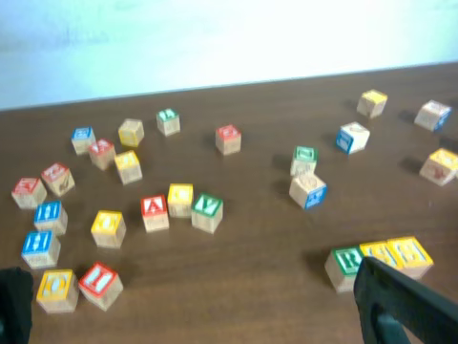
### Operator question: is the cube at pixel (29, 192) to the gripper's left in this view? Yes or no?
yes

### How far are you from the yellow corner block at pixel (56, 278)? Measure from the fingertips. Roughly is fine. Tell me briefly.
The separation between the fingertips and the yellow corner block at pixel (56, 278) measures 27 centimetres.

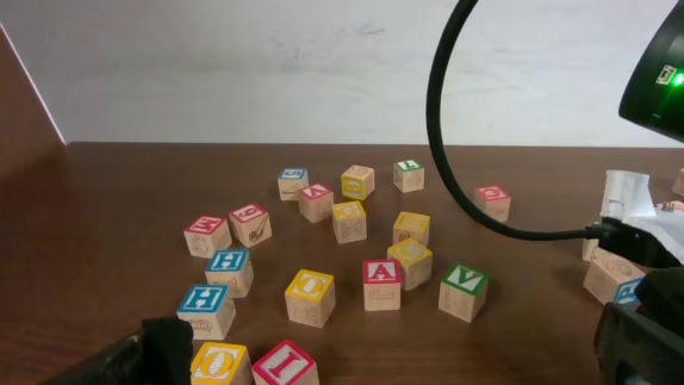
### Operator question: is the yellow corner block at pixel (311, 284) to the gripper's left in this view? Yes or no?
yes

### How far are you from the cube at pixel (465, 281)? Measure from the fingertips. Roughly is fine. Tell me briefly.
The separation between the fingertips and the cube at pixel (465, 281) measures 23 centimetres.

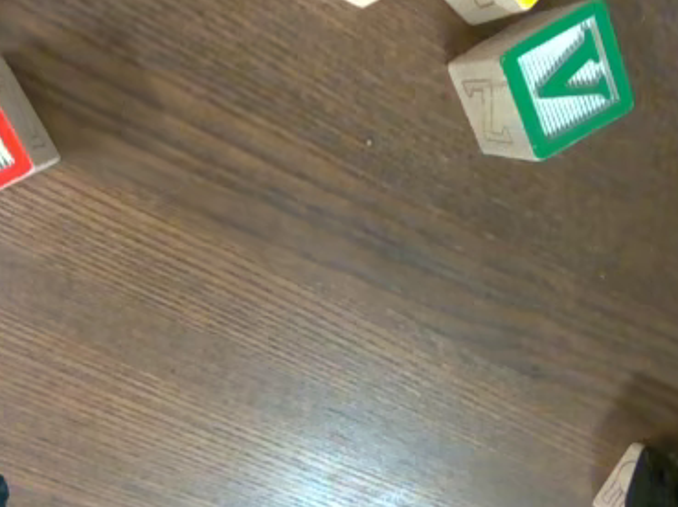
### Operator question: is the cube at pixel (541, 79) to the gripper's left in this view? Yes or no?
no

